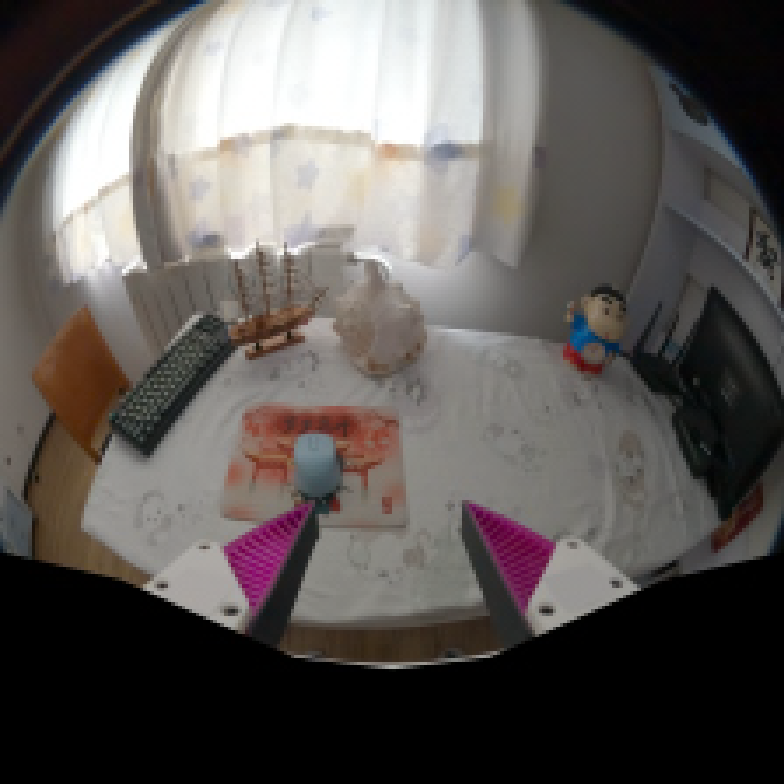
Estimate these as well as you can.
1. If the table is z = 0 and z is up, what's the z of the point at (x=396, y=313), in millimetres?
115 mm.
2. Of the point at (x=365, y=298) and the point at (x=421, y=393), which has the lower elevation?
The point at (x=421, y=393).
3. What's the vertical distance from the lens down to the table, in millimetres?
396 mm.
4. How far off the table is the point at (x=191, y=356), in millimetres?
38 mm.
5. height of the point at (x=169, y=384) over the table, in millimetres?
40 mm.
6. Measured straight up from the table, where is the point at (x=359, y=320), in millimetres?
84 mm.
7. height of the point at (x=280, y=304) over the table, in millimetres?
81 mm.
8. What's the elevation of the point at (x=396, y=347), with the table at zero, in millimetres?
52 mm.
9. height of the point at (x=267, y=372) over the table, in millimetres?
0 mm.
